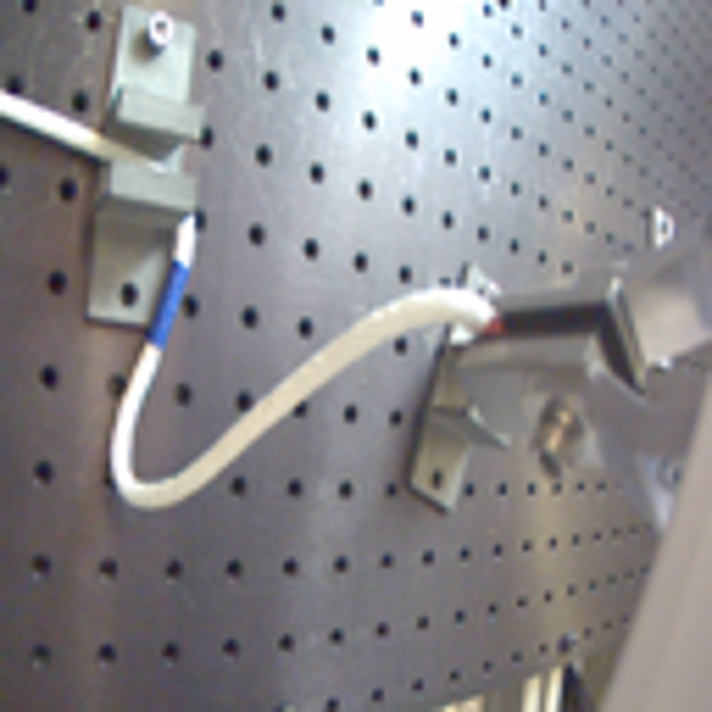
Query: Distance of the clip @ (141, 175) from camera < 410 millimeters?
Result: yes
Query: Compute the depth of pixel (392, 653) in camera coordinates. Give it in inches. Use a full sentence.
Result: The range from the camera to pixel (392, 653) is 10.3 inches.
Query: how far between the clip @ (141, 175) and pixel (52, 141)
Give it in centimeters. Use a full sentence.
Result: Pixel (52, 141) lies at a distance from the clip @ (141, 175) of about 3.8 centimeters.
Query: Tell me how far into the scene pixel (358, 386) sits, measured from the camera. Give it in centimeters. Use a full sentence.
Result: The camera sees pixel (358, 386) at a depth of 25.1 centimeters.
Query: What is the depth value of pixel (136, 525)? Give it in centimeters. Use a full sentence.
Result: The camera is separated from pixel (136, 525) by 19.7 centimeters.
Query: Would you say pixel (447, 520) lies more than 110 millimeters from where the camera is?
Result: yes
